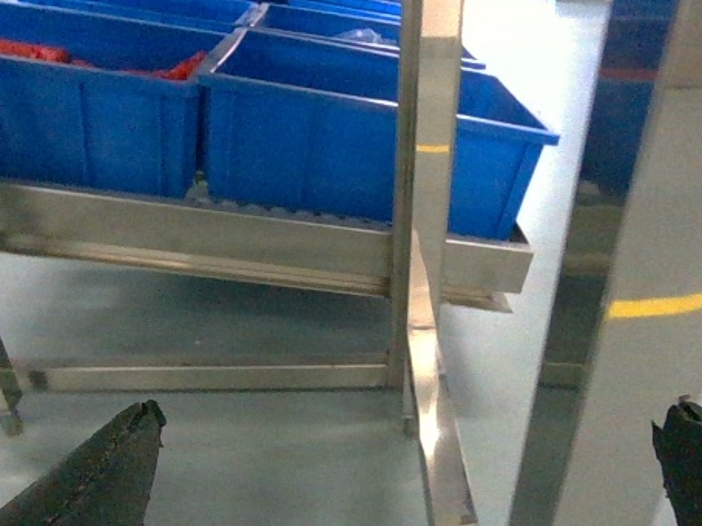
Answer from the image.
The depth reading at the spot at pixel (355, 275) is 871 millimetres.
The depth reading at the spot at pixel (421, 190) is 707 millimetres.
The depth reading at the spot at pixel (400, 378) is 871 millimetres.
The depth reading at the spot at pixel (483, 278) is 879 millimetres.
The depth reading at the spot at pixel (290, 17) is 1430 millimetres.
